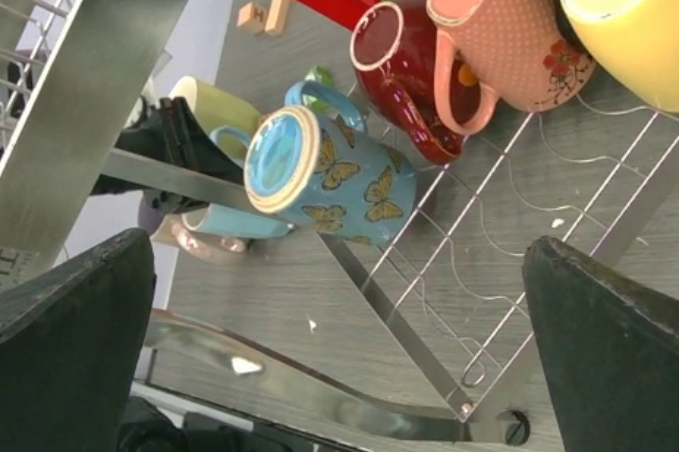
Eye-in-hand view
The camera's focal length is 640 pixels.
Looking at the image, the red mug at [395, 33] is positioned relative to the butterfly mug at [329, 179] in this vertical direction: up.
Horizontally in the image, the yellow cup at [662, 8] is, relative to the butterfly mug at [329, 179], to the right.
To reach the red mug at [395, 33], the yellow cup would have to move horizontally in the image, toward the left.
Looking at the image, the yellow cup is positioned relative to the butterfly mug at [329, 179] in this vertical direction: up.
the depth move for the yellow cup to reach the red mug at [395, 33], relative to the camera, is farther
